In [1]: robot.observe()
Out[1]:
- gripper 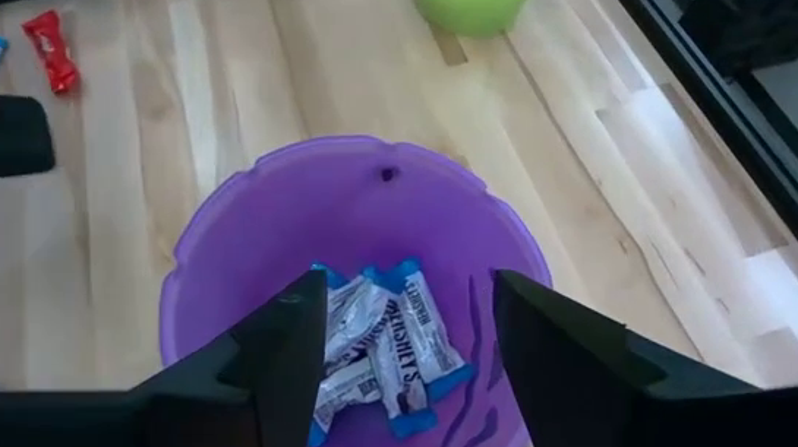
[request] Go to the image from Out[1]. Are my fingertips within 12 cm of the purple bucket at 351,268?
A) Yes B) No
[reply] B
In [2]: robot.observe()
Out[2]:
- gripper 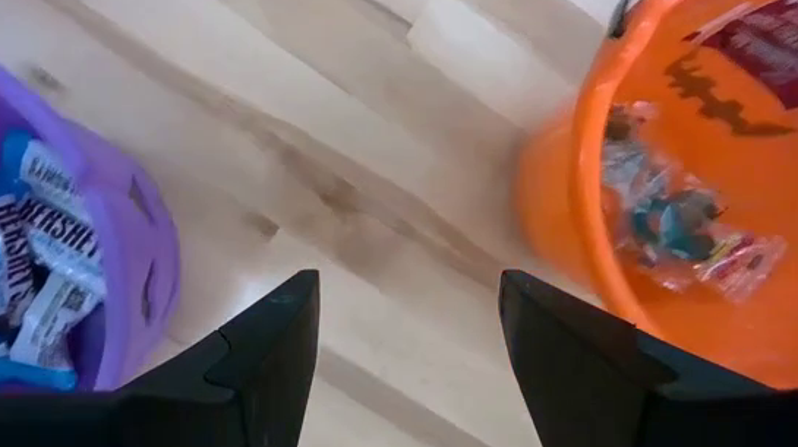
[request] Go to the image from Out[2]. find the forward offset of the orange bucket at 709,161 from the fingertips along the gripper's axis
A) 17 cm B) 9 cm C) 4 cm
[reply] A
